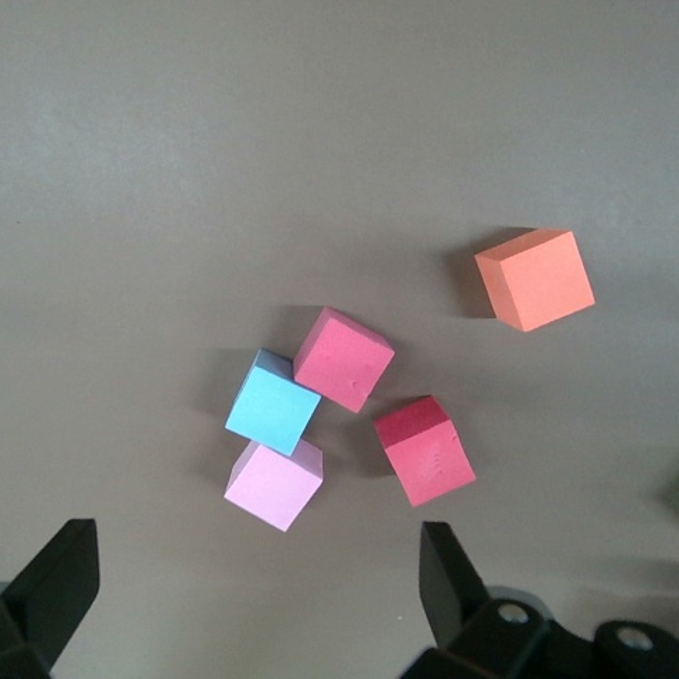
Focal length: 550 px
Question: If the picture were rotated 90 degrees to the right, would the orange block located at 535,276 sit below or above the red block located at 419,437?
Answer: Below

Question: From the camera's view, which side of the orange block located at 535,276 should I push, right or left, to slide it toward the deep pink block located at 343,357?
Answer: Right

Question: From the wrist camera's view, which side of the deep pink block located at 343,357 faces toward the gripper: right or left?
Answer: Left

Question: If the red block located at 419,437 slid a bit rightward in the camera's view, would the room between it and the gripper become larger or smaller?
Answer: Larger

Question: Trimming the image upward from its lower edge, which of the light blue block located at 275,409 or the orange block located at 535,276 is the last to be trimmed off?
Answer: The orange block

